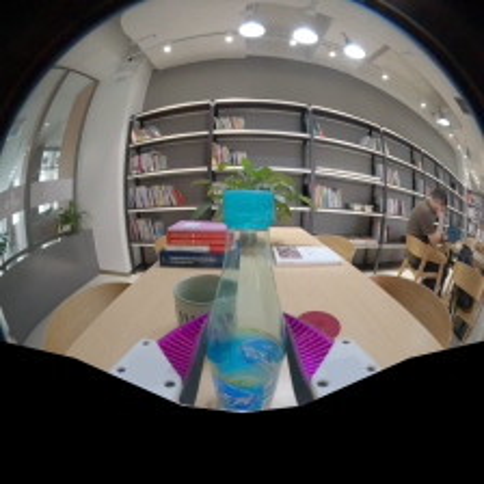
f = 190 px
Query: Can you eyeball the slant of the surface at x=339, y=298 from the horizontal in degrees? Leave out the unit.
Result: 0
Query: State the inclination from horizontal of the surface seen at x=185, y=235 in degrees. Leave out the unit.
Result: 79
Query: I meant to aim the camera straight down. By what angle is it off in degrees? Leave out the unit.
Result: 75
